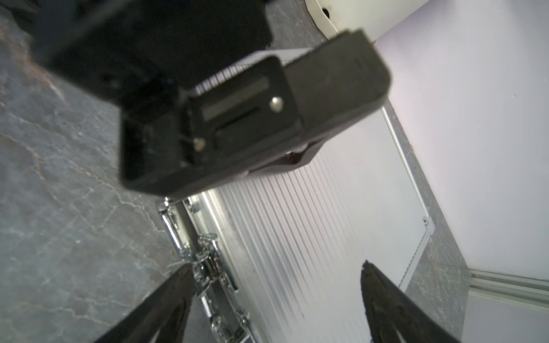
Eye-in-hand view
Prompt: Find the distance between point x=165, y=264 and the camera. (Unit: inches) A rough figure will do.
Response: approx. 5 inches

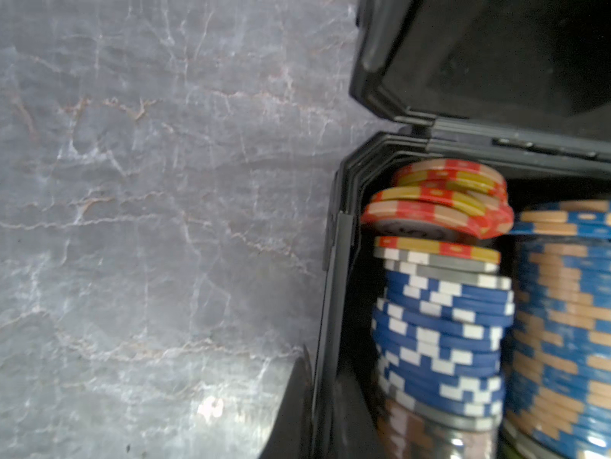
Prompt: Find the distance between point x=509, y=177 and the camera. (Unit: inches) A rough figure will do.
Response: approx. 4 inches

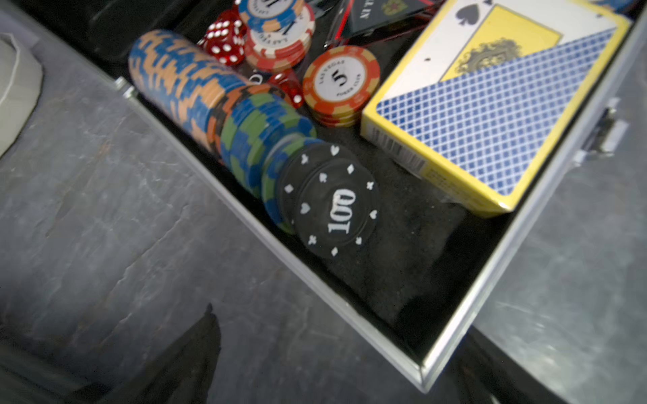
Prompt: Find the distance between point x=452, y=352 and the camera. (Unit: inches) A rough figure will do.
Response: approx. 3 inches

